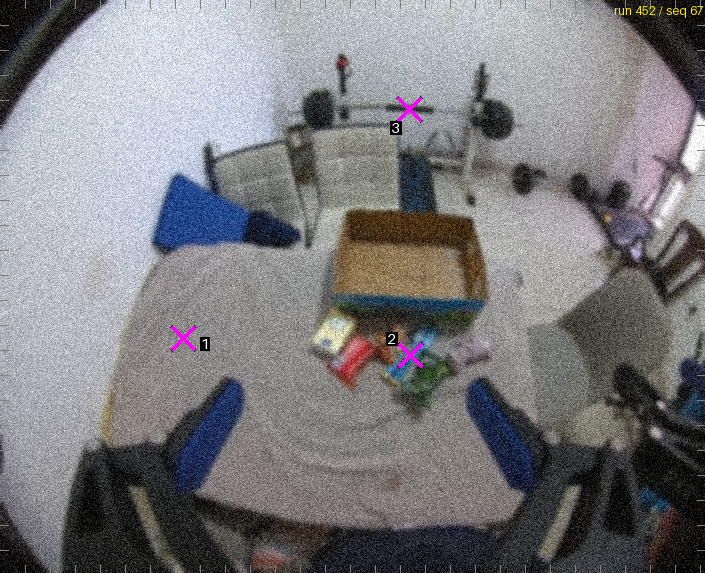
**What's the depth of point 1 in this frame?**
roughly 0.594 m

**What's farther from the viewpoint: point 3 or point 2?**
point 3

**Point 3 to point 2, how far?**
roughly 1.808 m

